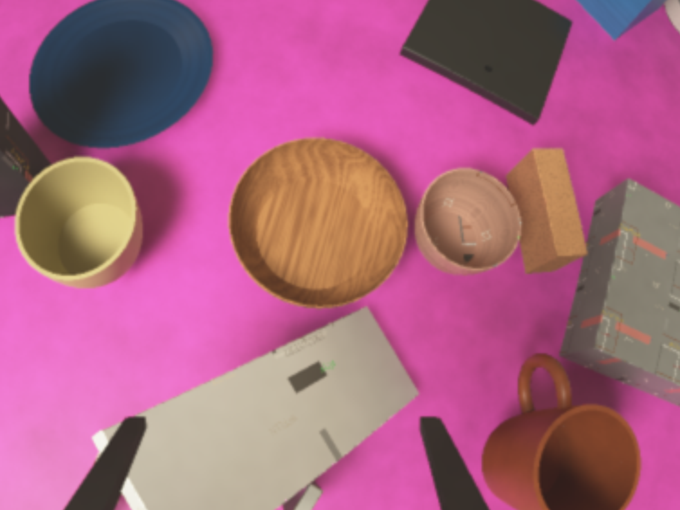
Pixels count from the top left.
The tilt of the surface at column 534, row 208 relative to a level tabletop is 90 degrees.
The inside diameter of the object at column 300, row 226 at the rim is 0.125 m.
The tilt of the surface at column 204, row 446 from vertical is 48 degrees.
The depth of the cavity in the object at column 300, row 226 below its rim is 0.033 m.
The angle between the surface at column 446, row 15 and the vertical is 90 degrees.
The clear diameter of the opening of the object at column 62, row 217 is 0.081 m.
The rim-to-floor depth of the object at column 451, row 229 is 0.055 m.
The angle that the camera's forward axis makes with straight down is 17 degrees.
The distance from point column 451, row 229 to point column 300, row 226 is 0.121 m.
